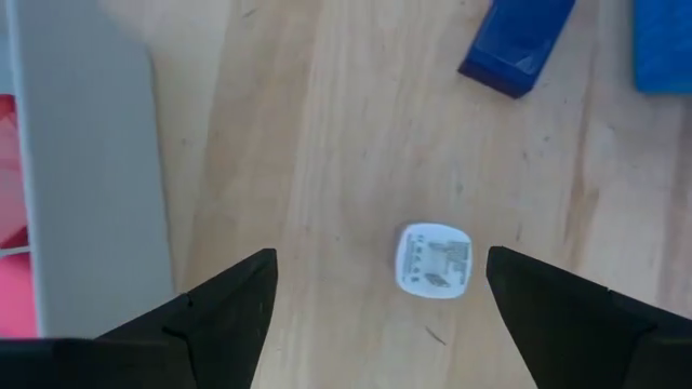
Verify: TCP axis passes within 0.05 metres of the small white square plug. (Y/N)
Y.

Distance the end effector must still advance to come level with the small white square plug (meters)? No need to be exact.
Something like 0.03 metres.

